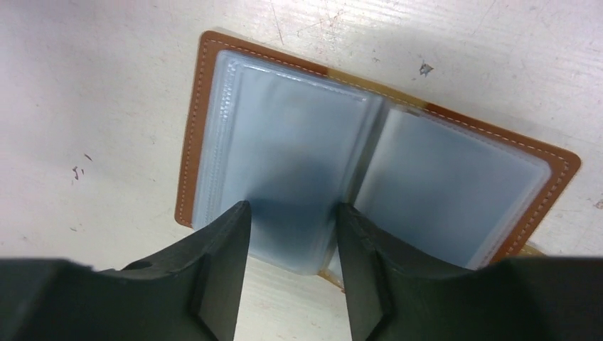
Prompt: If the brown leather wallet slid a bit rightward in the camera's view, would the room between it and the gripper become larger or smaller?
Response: larger

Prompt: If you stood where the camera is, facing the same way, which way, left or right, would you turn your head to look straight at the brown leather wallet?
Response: right

